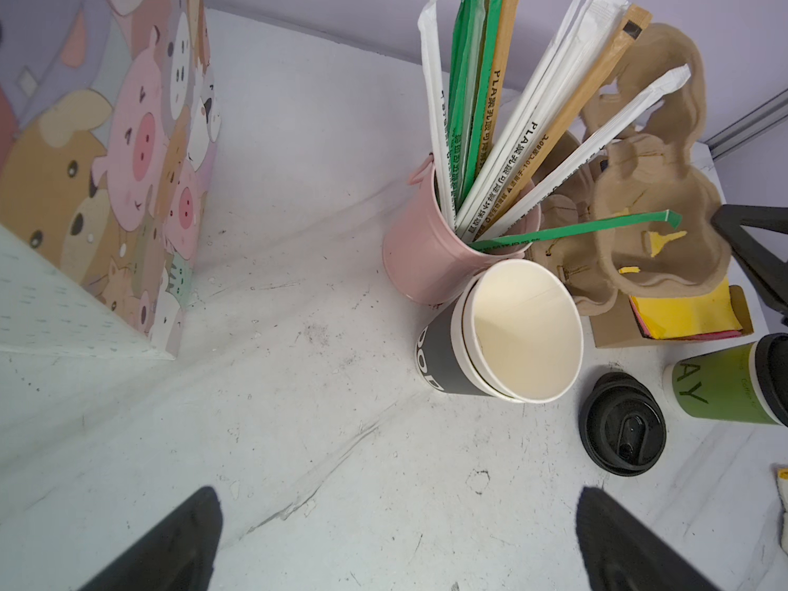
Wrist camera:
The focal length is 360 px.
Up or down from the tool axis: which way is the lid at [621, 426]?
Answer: In the gripper's own frame, the vertical direction toward the lid at [621, 426] is down.
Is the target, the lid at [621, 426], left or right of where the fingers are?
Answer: Pretty sure it's right.
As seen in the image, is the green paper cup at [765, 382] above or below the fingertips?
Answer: In the image, the green paper cup at [765, 382] is above the fingertips.
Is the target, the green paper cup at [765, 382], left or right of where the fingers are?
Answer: Pretty sure it's right.
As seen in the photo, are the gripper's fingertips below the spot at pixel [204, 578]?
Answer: No.
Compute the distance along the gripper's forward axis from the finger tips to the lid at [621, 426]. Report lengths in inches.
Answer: Approximately 8 in.
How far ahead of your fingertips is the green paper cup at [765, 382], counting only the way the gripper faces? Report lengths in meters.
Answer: Roughly 0.21 m.
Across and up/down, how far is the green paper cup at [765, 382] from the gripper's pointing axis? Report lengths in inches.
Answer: It's 14 in to the right and 5 in down.
